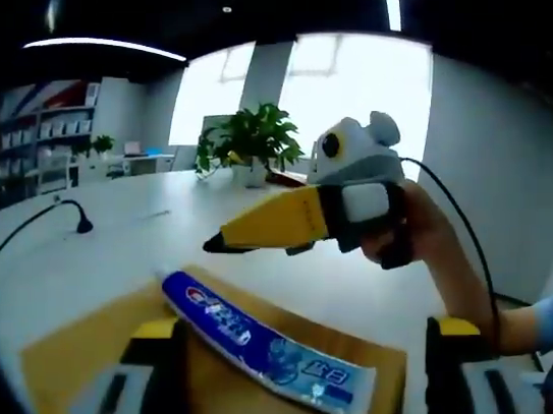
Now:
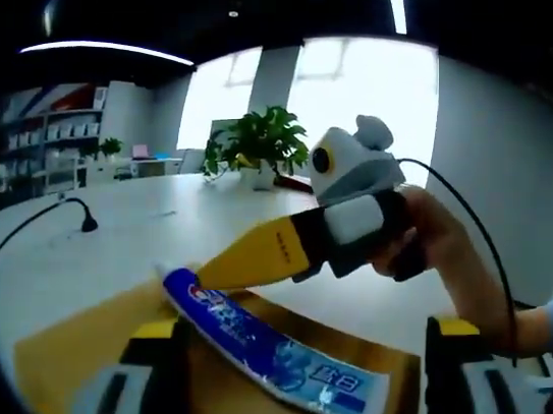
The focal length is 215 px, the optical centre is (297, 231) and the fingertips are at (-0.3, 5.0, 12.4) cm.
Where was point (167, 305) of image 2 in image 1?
[166, 308]
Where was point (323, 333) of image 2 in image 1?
[313, 330]
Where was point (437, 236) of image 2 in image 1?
[425, 231]
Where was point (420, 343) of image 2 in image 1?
[410, 340]
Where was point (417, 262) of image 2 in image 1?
[402, 256]
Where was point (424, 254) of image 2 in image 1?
[411, 248]
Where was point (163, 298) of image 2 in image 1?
[162, 301]
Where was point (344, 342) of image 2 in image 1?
[333, 338]
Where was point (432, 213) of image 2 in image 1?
[424, 207]
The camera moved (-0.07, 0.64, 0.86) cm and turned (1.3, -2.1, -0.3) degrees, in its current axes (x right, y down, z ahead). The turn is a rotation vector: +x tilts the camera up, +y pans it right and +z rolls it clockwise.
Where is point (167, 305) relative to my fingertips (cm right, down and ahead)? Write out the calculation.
Match in image 1: (166, 308)
Lens distortion: too large to triangulate
Depth by eye: about 12.9 cm
Right of the camera: about -9.4 cm
Down from the camera: about 5.4 cm
Offset = (right, down, depth) - fingertips = (-9.4, 5.4, 12.9) - (-0.3, 5.0, 12.4) = (-9.1, 0.4, 0.5) cm
Between the fingers? no
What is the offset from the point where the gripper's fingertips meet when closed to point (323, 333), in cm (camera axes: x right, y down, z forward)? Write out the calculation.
Match in image 1: (313, 330)
Lens distortion: small
With the camera's turn undone = (313, 330) rotated by (-1.3, 2.1, 0.3) degrees = (321, 336)
Shift in y = 336 - 333 = 3 px, too small to triangulate
Depth by eye: about 13.7 cm
Right of the camera: about 1.8 cm
Down from the camera: about 7.1 cm
Offset = (right, down, depth) - fingertips = (1.8, 7.1, 13.7) - (-0.3, 5.0, 12.4) = (2.1, 2.1, 1.3) cm
Between the fingers? no
